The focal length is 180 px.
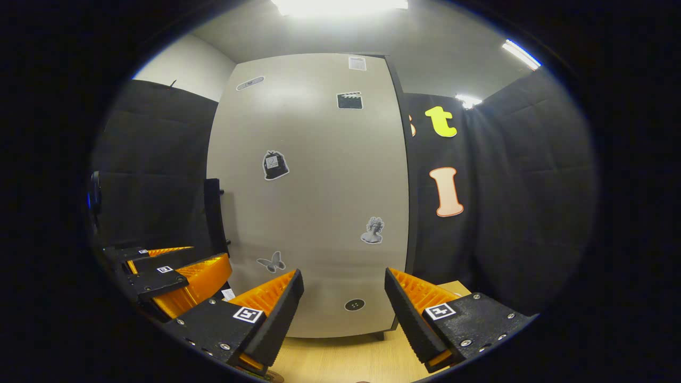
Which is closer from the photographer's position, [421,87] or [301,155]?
[301,155]

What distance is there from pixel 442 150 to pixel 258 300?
1.060 m

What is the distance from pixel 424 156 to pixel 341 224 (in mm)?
799

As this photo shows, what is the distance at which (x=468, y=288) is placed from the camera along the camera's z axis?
0.693m

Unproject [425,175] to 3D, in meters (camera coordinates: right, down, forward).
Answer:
(0.448, -0.123, 0.821)

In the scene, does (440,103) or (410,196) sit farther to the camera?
(440,103)

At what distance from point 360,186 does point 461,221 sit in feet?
2.652

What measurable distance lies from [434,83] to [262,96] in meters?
1.436

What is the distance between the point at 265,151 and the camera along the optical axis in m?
0.249

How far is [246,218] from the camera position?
0.245m

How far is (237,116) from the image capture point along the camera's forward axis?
242mm

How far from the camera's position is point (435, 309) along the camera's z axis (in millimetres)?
62

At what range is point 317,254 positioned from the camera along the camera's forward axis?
257mm

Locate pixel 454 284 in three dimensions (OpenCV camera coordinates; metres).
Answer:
(0.565, 0.504, 0.595)

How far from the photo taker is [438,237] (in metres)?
0.759

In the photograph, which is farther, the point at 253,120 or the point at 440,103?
the point at 440,103

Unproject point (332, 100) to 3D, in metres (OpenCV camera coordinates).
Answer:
(-0.016, -0.193, 0.259)

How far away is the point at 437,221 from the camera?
0.773 m

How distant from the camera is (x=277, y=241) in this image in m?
0.250

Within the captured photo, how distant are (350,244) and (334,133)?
205mm

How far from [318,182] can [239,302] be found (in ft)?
0.695
